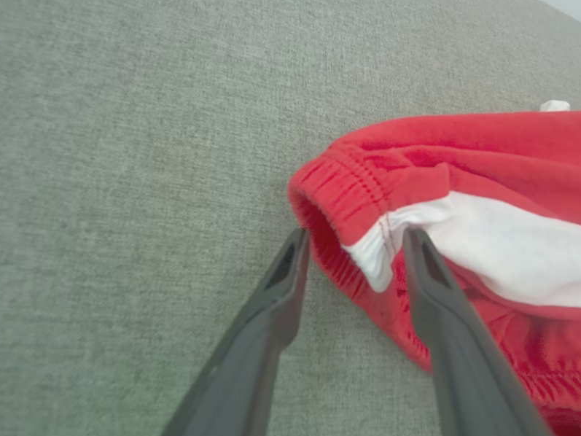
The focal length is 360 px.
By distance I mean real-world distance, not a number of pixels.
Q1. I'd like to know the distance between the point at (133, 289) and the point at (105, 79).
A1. 76mm

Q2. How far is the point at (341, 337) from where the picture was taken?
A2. 130mm

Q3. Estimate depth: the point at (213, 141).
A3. 140mm

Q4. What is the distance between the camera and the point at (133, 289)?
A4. 118mm

